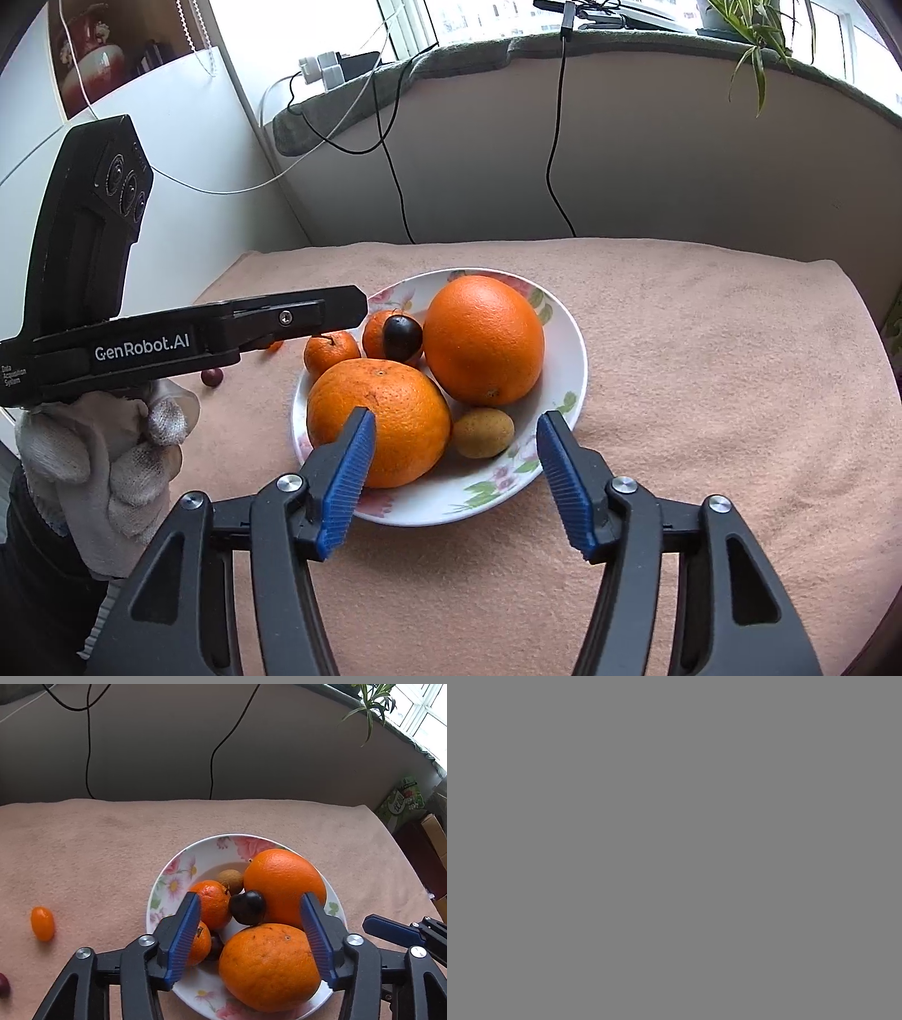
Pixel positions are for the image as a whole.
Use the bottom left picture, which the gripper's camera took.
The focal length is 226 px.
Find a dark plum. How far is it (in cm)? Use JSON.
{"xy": [247, 907], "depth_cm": 15.5}
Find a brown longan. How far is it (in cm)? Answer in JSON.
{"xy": [231, 881], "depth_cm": 19.3}
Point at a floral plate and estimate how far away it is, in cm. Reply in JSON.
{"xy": [167, 885], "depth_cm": 17.1}
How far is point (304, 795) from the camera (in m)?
0.574
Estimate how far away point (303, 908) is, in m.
0.110
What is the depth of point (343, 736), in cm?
46.0
